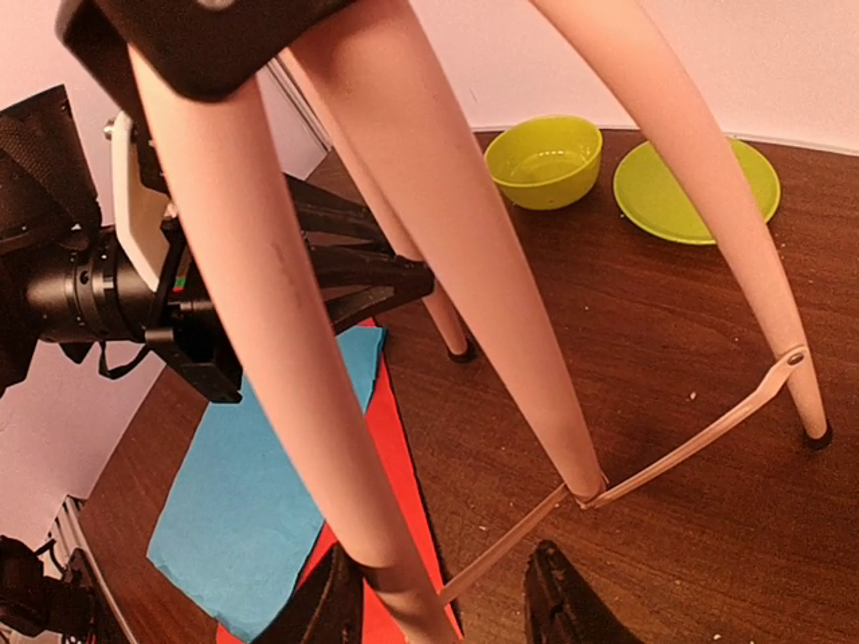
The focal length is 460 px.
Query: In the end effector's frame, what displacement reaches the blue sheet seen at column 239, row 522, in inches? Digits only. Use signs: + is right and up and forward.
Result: (-6.8, -8.3, +7.0)
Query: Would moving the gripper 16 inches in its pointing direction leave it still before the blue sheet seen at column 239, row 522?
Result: no
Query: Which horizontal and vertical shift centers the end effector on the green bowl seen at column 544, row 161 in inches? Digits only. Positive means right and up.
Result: (+4.2, +2.3)
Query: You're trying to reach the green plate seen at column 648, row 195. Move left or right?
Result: right
